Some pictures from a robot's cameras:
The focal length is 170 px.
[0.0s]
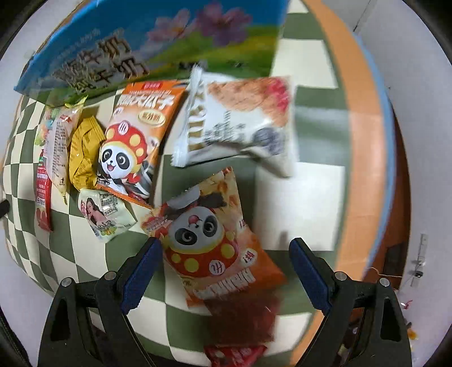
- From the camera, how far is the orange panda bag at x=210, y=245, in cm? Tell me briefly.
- That's 12.4 centimeters.
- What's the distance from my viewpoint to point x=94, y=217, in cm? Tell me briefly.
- 13.3 centimeters.
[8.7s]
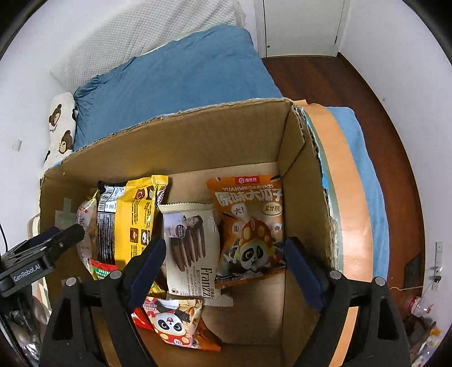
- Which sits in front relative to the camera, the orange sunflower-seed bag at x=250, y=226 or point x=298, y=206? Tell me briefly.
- That would be point x=298, y=206.
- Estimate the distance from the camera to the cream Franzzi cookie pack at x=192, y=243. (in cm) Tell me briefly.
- 16.3 centimeters or so.
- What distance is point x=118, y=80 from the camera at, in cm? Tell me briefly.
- That's 82.7 centimeters.
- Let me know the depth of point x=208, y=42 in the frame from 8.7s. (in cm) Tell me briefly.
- Close to 74.7 centimeters.
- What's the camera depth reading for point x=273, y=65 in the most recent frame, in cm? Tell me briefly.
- The depth is 120.5 centimeters.
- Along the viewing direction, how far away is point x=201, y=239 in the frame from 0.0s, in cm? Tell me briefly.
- I'd estimate 12.4 centimeters.
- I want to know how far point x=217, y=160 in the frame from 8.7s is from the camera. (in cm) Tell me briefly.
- Depth: 17.5 centimeters.
